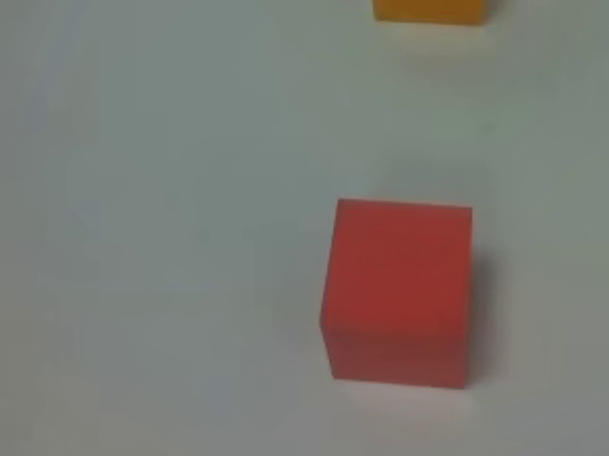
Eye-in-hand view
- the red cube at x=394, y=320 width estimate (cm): 4.1
